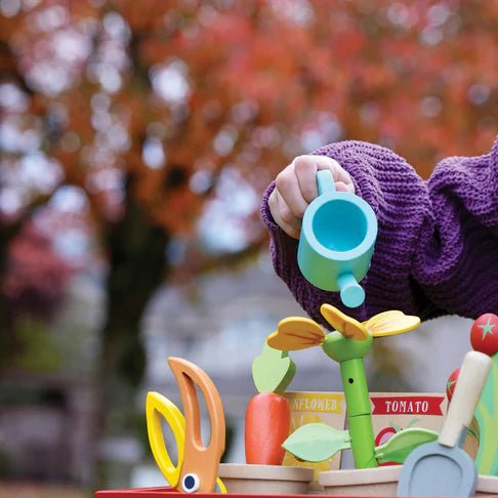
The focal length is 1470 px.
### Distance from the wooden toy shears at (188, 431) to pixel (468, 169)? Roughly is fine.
In the real scene, pixel (468, 169) and the wooden toy shears at (188, 431) are separated by 0.5m, point to point.

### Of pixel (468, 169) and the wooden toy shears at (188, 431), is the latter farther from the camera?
no

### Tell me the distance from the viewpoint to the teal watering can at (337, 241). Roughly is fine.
In camera coordinates, the teal watering can at (337, 241) has a depth of 1.3m.

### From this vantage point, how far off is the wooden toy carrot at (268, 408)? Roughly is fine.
By my estimate, the wooden toy carrot at (268, 408) is 1.3m from the camera.

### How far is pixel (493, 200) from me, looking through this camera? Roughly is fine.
From where the picture was taken, pixel (493, 200) is about 1.5m away.

